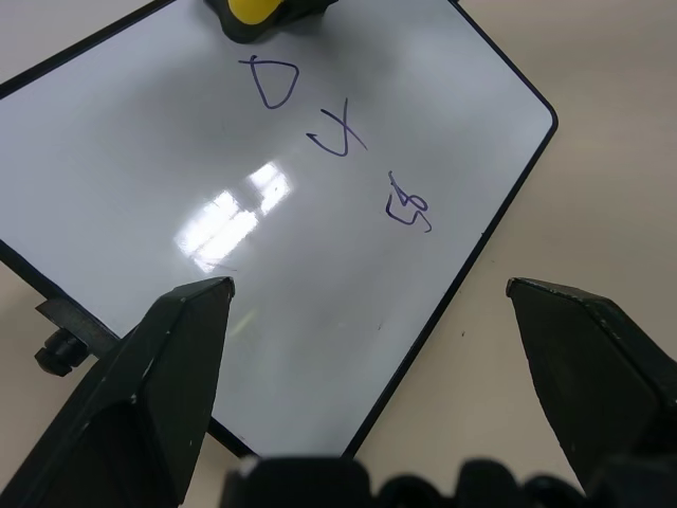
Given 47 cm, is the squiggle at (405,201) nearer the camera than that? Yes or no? yes
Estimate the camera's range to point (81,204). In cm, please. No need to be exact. roughly 14 cm
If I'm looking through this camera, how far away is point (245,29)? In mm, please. roughly 175 mm
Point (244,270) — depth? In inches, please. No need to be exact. roughly 6 in
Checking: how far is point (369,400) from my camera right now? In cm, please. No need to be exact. roughly 16 cm
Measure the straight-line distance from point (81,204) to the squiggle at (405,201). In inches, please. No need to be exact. roughly 5 in
